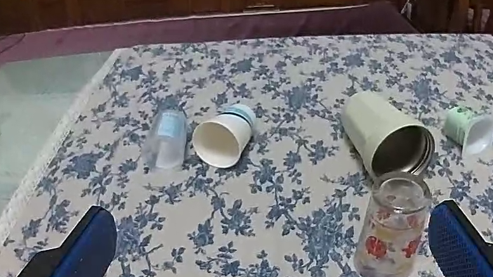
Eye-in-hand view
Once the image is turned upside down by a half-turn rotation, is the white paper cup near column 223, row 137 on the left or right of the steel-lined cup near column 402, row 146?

Right

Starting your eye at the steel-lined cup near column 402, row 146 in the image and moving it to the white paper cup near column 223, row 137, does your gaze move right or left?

Left

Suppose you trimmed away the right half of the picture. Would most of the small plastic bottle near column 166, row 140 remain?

Yes

